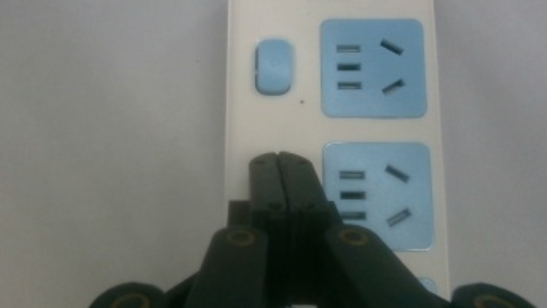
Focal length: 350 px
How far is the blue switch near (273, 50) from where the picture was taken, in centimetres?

About 11.5 centimetres

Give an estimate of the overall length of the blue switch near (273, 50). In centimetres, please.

About 1.9 centimetres

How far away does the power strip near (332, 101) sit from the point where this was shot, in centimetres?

About 11.4 centimetres

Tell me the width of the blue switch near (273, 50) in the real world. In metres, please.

About 0.012 metres

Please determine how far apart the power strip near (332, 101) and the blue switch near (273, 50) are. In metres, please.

About 0.026 metres

